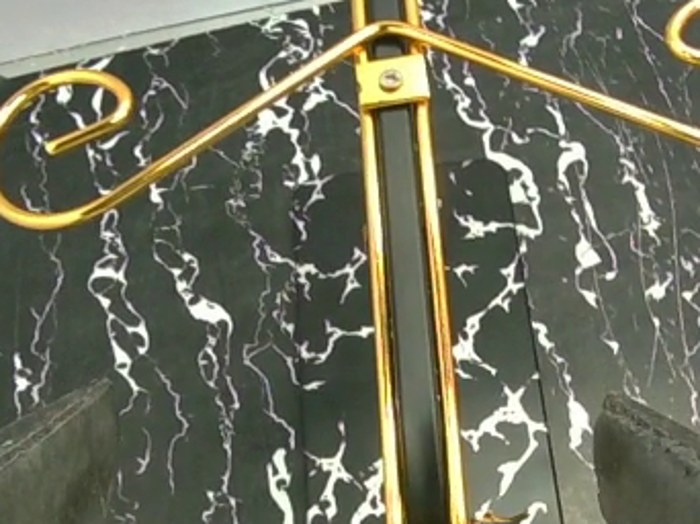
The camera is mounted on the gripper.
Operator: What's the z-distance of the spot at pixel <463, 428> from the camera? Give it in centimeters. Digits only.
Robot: 45
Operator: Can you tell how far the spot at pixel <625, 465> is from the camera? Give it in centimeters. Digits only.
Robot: 13
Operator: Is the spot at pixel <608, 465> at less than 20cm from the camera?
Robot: yes
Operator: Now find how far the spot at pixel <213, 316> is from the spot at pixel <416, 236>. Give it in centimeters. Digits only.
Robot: 33
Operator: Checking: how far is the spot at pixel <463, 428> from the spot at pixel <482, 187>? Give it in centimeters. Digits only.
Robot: 16
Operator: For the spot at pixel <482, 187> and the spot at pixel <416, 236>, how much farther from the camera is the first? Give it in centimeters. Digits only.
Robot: 30
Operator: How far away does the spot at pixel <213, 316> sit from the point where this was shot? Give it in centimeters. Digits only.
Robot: 52
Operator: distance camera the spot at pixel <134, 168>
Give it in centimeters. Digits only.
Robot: 58
